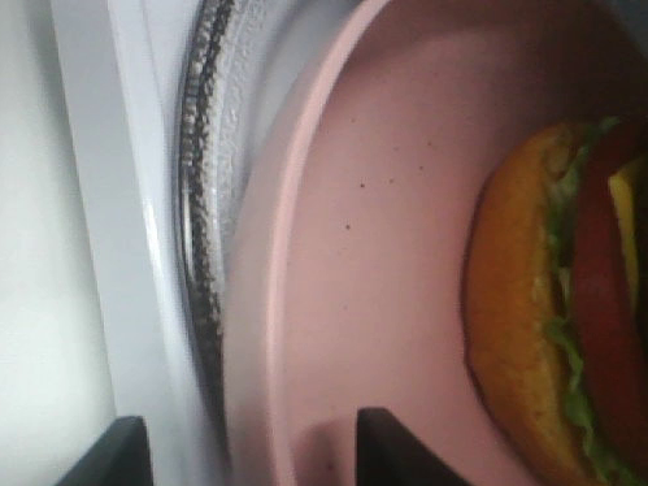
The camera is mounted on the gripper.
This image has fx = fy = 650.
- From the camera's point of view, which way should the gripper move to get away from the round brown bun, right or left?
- Left
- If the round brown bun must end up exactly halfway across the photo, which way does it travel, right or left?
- Left
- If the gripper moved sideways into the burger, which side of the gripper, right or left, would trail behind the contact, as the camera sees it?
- Left
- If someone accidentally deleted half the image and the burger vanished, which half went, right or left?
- Right
